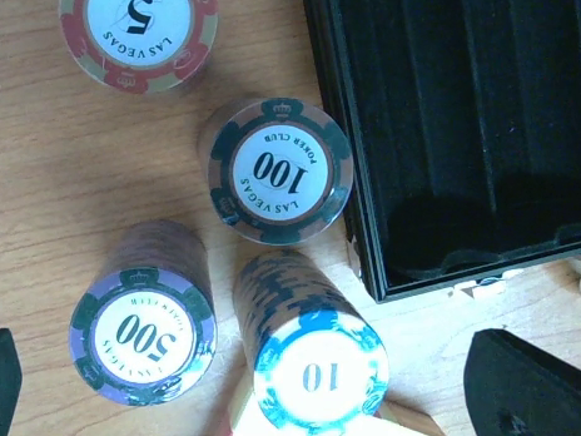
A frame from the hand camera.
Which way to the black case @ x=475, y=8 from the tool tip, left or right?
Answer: right
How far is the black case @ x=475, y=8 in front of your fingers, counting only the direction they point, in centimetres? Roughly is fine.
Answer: 13
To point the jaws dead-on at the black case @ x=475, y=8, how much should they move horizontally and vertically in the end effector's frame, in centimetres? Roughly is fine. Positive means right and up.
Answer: (9, 5)
